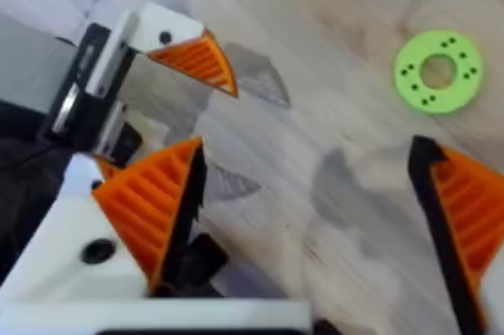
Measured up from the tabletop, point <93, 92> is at 7.6 inches.
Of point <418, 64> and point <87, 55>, point <418, 64> is lower.
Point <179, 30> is 6.7 inches above the tabletop.
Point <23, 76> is 8.9 inches above the tabletop.
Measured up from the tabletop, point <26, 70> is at 8.9 inches.
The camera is 19.7 inches above the tabletop.
